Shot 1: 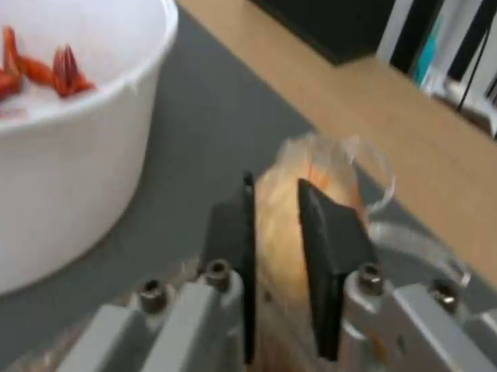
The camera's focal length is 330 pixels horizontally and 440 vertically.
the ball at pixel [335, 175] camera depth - 0.202 metres.
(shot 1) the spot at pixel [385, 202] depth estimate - 0.291 metres.
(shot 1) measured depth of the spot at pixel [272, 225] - 0.196 metres.
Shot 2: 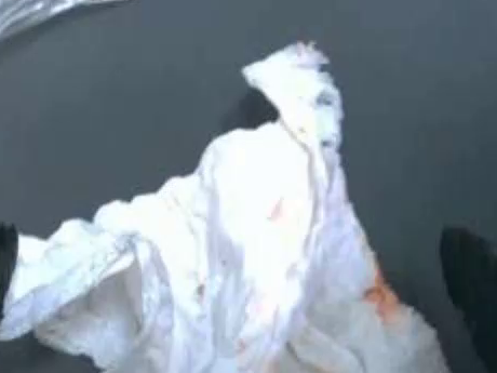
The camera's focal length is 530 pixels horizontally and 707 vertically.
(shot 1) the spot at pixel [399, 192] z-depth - 0.320 metres.
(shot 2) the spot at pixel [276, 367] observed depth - 0.116 metres.
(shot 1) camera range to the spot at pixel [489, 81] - 1.360 metres.
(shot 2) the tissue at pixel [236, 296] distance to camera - 0.119 metres.
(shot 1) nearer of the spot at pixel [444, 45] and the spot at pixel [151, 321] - The spot at pixel [151, 321].
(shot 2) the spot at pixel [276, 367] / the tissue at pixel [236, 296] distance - 0.015 metres.
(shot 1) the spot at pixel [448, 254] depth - 0.266 metres.
